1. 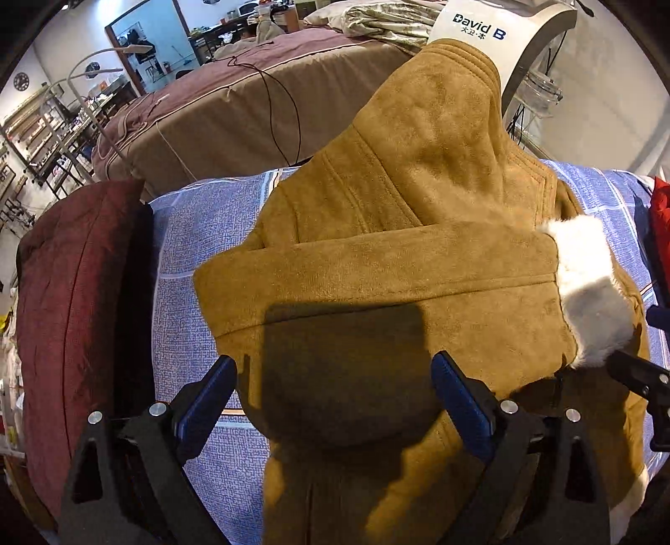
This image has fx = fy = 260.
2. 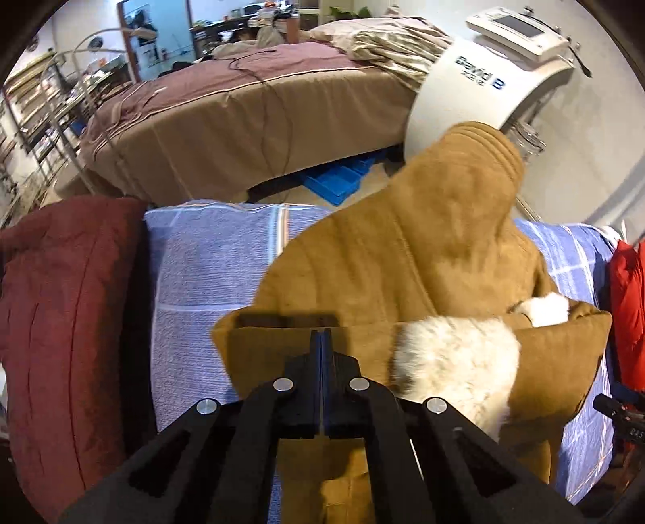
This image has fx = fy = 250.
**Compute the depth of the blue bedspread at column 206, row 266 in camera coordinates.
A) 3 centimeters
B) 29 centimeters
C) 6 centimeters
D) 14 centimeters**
B

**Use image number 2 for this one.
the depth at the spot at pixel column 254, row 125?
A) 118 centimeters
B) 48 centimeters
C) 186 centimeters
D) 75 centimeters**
D

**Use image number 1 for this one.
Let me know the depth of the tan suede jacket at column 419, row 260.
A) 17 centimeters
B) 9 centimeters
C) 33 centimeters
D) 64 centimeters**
A

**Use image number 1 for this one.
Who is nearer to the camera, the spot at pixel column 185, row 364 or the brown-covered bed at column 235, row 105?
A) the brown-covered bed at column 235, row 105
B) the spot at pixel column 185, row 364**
B

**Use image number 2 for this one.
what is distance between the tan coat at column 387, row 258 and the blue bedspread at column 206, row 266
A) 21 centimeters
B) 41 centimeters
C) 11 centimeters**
A

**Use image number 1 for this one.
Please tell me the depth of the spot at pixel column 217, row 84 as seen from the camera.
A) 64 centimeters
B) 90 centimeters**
A

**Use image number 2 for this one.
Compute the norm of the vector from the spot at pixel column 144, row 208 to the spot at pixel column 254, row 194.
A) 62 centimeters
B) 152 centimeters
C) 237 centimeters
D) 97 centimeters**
D

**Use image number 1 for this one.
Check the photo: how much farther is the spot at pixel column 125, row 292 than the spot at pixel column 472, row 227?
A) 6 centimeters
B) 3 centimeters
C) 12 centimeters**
A

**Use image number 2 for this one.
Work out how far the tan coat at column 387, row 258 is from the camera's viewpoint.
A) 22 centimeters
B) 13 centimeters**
A

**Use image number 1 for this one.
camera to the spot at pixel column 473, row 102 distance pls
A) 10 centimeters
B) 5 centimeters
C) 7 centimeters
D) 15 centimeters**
D

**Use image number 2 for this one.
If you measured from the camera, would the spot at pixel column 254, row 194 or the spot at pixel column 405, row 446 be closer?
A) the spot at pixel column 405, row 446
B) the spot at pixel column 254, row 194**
A

